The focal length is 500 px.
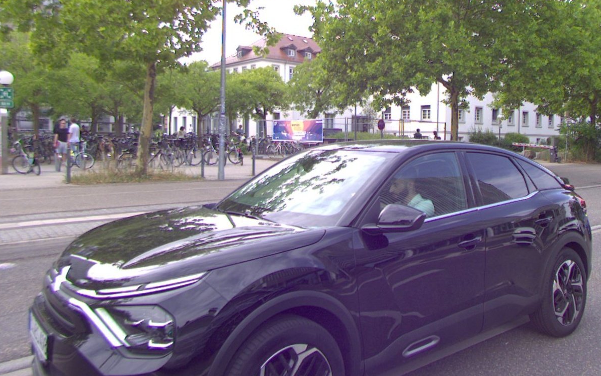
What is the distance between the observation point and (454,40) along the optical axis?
16163 mm

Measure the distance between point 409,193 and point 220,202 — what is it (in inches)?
55.0

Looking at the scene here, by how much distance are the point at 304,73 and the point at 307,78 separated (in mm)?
408

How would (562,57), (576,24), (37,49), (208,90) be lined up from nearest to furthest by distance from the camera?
(37,49)
(576,24)
(562,57)
(208,90)

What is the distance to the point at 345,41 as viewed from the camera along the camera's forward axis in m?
19.0

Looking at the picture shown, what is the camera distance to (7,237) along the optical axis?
650 centimetres

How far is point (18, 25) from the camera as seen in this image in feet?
36.7

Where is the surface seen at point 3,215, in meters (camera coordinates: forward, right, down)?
(7.98, -4.44, 0.37)

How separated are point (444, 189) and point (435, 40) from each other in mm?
14115

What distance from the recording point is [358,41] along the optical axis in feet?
60.2

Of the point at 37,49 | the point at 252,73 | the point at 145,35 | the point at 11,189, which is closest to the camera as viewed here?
the point at 145,35

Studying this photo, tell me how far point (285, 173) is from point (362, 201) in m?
0.86

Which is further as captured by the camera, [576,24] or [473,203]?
[576,24]

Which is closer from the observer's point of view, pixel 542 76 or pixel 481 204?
pixel 481 204

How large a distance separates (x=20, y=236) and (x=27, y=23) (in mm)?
6589

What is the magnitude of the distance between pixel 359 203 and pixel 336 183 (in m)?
0.88

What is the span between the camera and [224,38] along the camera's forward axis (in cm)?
1349

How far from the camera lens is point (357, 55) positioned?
19.1 metres

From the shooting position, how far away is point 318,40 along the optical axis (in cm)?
1985

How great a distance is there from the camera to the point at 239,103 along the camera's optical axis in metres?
36.7

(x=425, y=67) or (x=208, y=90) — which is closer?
(x=425, y=67)

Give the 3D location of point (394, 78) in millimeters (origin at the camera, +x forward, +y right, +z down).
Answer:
(17578, 3417, -3809)

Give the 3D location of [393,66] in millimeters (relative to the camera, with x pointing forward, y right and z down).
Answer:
(19118, 3655, -4597)
